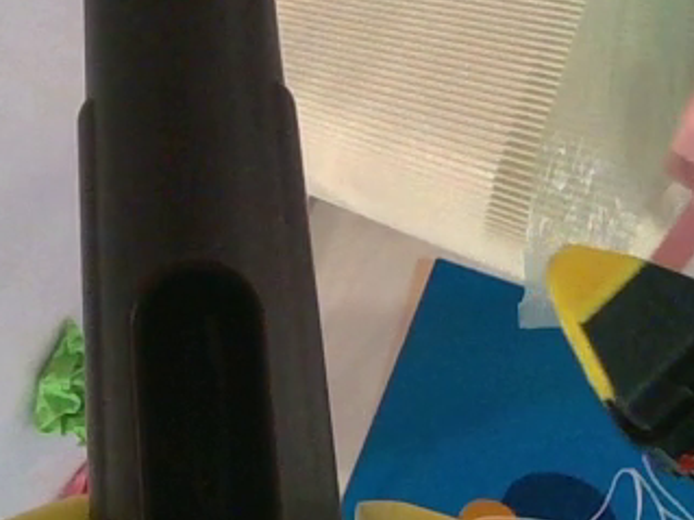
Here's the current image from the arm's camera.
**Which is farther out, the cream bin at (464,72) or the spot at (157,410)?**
cream bin at (464,72)

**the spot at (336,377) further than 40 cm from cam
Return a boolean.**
True

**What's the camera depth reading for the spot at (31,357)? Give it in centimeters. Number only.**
47.2

